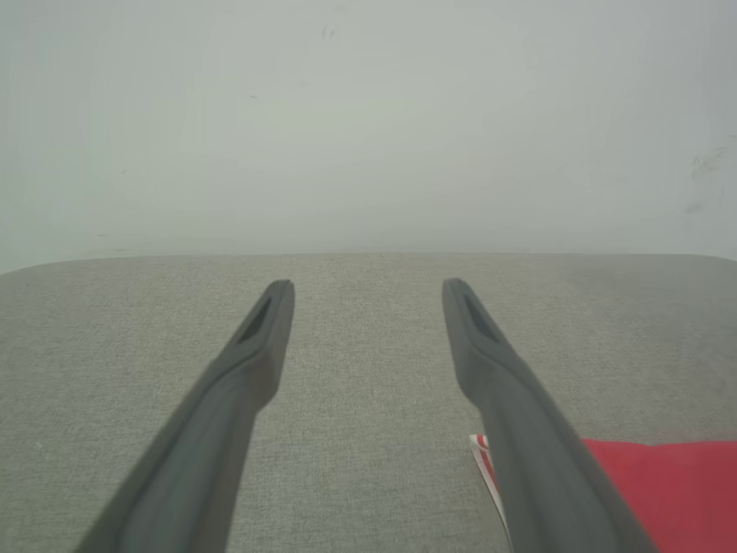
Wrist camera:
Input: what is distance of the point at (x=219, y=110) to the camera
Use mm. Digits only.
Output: 557
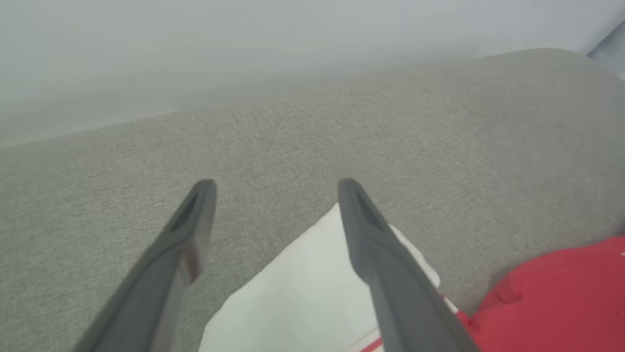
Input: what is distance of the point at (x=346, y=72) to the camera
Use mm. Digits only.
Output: 560
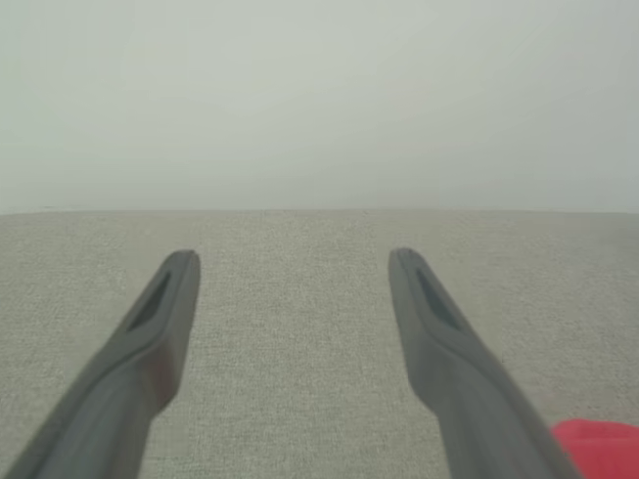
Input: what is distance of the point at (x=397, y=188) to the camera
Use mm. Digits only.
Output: 701
